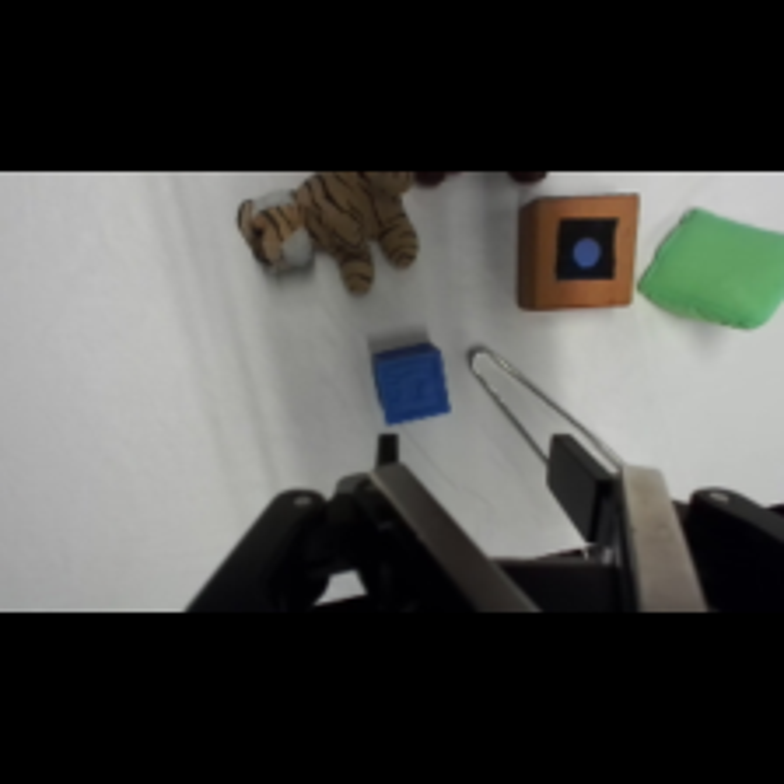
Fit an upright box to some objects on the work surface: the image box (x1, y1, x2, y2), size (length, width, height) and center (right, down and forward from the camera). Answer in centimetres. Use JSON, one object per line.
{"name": "tiger plush toy", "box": [238, 172, 420, 294], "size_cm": [12.8, 8.5, 6.6], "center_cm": [-4.5, -12.2, 34.2]}
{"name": "brown wooden box", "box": [518, 196, 640, 312], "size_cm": [9.4, 8.9, 4.0], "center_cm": [15.6, -11.7, 37.0]}

